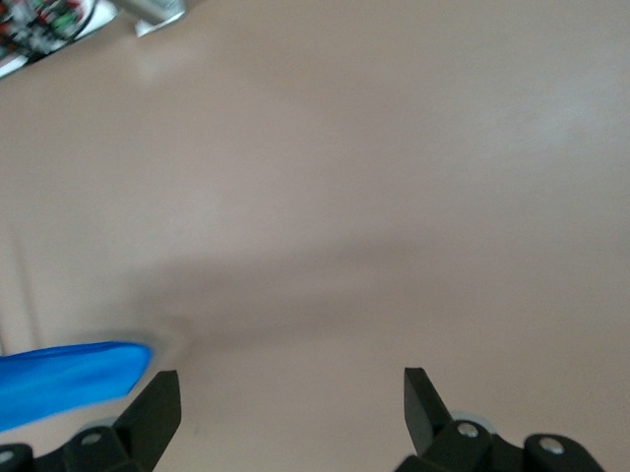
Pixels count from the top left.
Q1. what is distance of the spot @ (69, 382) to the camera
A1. 56.7 cm

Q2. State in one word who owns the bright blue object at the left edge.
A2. Unknown

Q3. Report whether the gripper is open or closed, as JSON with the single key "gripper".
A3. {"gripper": "open"}

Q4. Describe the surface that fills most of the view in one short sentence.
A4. It is a smooth, plain beige surface with a slight sheen and soft shadows.

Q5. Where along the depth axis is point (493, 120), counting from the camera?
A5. 44.3 cm

